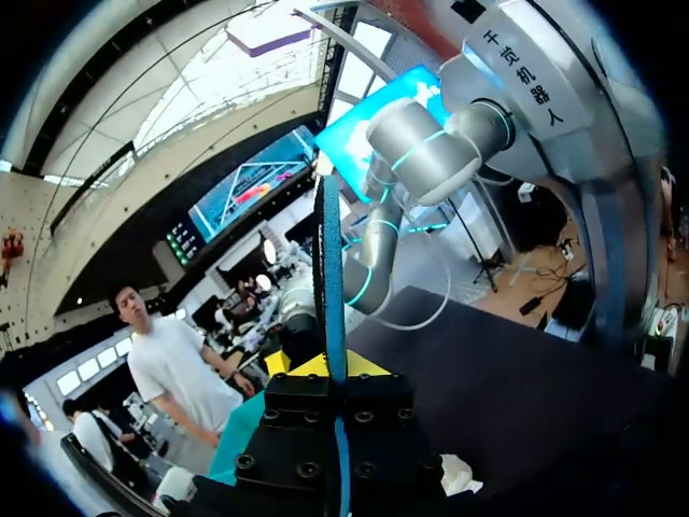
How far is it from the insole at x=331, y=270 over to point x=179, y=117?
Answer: 5.9 metres.
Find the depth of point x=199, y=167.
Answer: 4.9 metres.
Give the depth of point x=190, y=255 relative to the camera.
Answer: 6.2 metres.
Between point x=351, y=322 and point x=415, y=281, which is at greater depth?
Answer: Point x=415, y=281.
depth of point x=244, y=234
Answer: 6.9 metres.
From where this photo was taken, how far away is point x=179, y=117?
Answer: 3.3 metres.
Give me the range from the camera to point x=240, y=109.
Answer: 4.4 metres.
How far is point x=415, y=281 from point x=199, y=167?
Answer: 5.9 metres.
